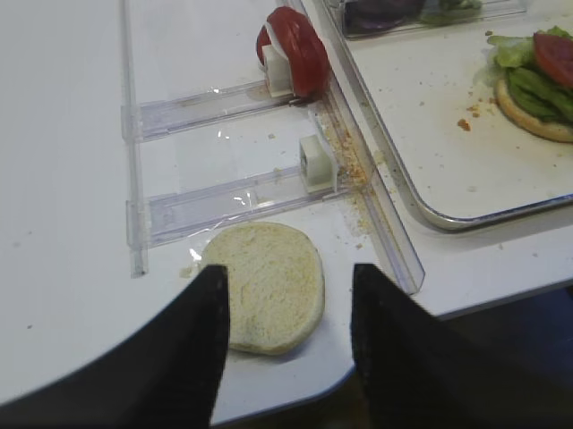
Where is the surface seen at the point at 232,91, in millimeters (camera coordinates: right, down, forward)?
(-50, -92, 393)

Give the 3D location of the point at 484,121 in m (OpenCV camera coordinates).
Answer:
(0.156, -0.057, 0.350)

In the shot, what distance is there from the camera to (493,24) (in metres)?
0.412

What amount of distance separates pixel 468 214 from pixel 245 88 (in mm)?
215

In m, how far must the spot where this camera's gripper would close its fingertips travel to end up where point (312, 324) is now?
0.148

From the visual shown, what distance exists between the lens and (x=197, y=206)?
12.96 inches

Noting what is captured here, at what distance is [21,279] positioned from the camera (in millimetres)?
306

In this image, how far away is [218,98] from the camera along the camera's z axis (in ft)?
1.279

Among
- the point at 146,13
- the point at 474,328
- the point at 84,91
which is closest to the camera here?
the point at 474,328

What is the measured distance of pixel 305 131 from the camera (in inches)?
14.25

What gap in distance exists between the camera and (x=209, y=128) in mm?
371

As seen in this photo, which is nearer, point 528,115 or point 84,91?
point 528,115

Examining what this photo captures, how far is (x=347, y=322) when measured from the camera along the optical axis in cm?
27.3

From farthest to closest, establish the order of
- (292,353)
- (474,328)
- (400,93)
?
(400,93) → (474,328) → (292,353)

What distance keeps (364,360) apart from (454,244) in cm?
21.5

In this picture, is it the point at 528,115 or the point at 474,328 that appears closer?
the point at 474,328

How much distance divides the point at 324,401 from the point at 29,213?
0.256 metres

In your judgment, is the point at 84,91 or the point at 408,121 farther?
the point at 84,91

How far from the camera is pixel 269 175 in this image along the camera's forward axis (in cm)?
34.0

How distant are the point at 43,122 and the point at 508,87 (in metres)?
0.391

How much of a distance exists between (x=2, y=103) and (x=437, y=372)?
45.6 centimetres

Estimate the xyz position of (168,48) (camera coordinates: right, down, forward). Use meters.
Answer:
(-0.117, -0.143, 0.433)

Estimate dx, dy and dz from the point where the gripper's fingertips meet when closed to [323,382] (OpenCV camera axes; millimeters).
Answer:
(20, 81, 134)

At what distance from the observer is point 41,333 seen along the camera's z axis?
284 mm

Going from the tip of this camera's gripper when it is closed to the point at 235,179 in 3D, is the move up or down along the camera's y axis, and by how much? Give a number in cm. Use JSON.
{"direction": "up", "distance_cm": 4.0}

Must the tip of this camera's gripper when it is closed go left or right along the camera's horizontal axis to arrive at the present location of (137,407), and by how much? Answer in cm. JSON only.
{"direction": "left", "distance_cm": 2.0}

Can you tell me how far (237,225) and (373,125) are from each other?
0.470 feet
